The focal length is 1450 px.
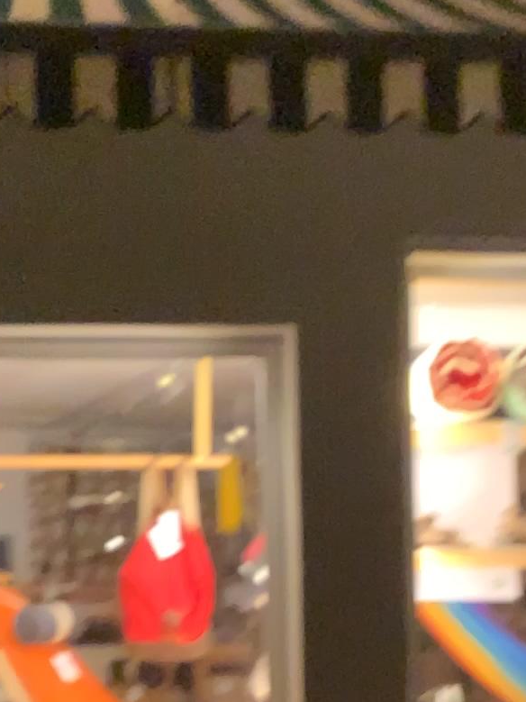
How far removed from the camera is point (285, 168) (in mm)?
4501

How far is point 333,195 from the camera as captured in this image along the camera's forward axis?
4.51 m

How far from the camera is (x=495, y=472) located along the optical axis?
4.97 m

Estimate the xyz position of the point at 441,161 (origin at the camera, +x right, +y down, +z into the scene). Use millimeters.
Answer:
(552, -585, 4569)

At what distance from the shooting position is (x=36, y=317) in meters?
4.35

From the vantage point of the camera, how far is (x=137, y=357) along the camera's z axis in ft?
14.5

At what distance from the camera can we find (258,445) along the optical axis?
4.44 meters

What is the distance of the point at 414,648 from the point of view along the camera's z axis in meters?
4.37

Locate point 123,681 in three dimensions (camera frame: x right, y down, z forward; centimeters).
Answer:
(-46, 109, 472)

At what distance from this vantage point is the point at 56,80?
10.4ft

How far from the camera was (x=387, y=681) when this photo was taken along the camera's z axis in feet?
14.5
